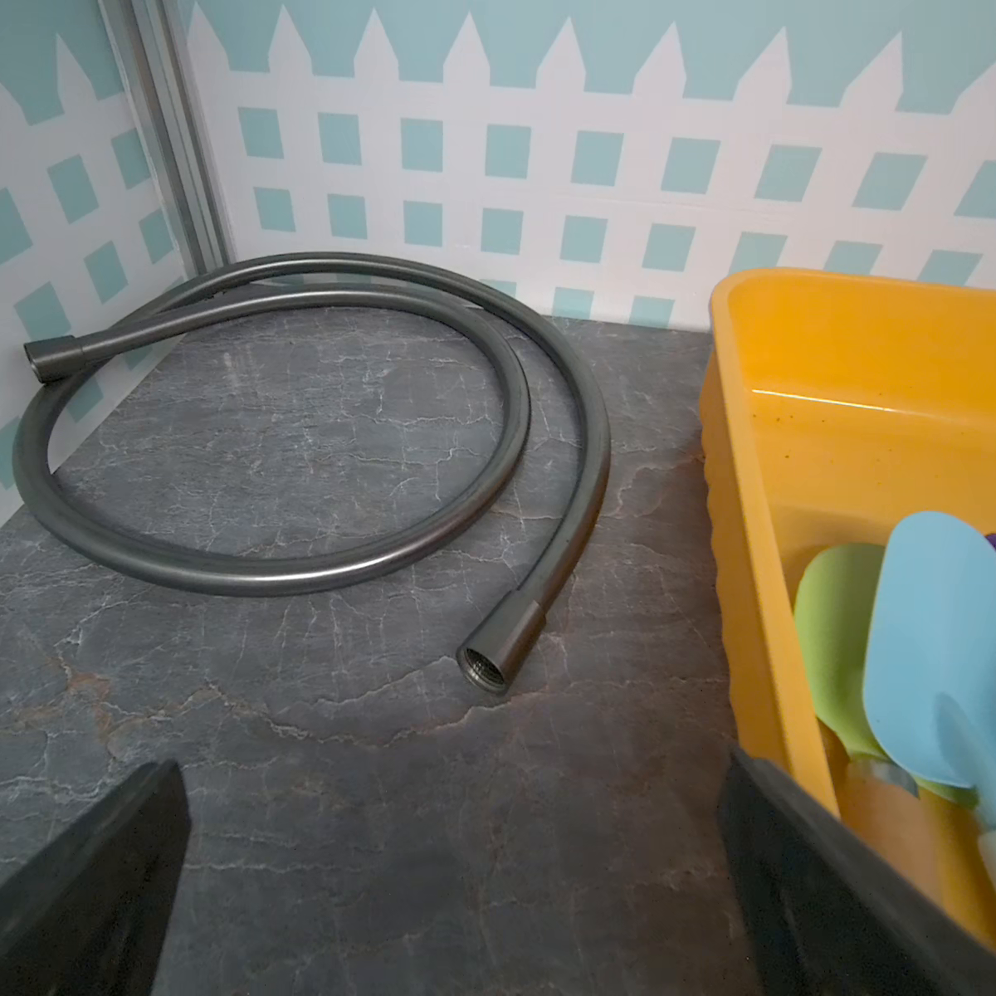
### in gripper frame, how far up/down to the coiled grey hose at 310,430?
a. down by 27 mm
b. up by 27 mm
a

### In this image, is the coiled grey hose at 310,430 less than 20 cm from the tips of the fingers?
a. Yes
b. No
b

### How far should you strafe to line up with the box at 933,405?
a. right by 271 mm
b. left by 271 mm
a

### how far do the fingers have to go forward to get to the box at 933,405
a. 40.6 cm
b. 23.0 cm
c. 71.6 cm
b

